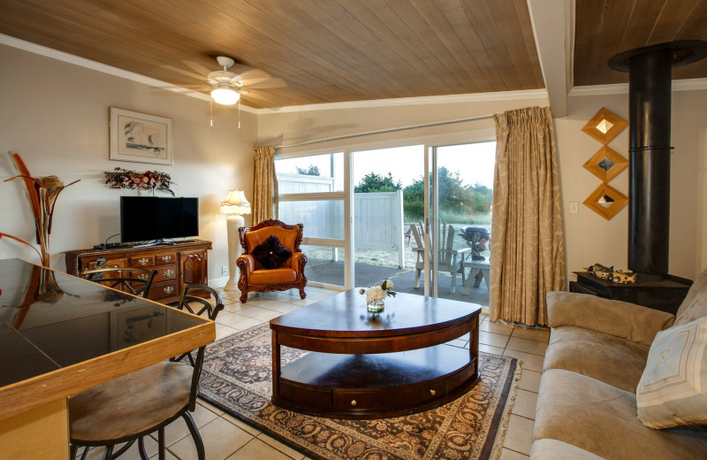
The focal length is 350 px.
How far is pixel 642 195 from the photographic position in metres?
2.76

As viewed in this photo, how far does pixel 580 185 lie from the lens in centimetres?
352

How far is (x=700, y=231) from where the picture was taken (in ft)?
10.4

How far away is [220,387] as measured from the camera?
236 centimetres

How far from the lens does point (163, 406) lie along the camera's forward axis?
1245 millimetres

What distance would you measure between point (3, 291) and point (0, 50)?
3.17m

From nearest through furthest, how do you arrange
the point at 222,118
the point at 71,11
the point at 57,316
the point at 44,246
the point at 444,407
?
1. the point at 57,316
2. the point at 444,407
3. the point at 71,11
4. the point at 44,246
5. the point at 222,118

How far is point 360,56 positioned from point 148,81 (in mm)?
2768

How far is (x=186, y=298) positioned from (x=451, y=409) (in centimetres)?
167

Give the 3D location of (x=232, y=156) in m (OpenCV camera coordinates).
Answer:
(-1.84, -1.13, 5.36)

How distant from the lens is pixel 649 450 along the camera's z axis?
3.62 ft

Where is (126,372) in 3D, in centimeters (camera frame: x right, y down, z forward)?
(-54, 34, 84)

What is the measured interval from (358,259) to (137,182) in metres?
3.12

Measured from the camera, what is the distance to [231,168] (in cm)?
534

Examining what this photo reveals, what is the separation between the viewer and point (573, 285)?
3217 mm

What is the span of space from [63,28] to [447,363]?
408 cm

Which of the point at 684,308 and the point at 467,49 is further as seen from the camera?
the point at 467,49

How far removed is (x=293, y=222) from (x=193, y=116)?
2055 millimetres

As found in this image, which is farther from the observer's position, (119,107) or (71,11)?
(119,107)

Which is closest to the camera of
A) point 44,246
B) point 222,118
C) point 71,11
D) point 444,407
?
point 444,407

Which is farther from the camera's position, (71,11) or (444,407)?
(71,11)

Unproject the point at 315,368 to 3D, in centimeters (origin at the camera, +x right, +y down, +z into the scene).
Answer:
(-25, 90, 229)

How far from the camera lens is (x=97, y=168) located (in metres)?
3.91
